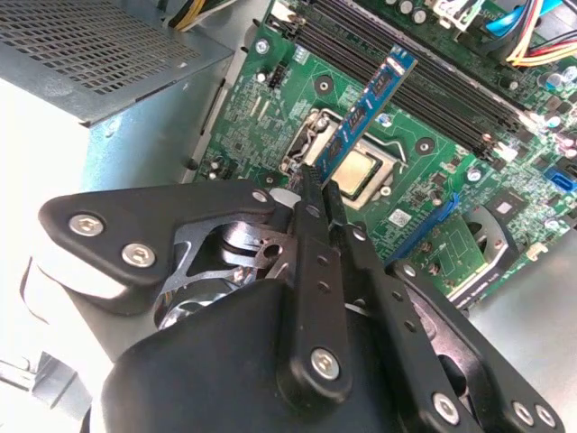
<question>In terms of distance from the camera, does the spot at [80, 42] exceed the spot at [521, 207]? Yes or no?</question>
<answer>No</answer>
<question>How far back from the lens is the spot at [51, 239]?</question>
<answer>6.9 cm</answer>
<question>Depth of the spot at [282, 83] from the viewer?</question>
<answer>22.2 cm</answer>
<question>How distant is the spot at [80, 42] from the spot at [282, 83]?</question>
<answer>11.8 cm</answer>
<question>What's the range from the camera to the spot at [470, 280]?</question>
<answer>19.4 cm</answer>
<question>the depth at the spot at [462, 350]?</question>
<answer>9.8 cm</answer>
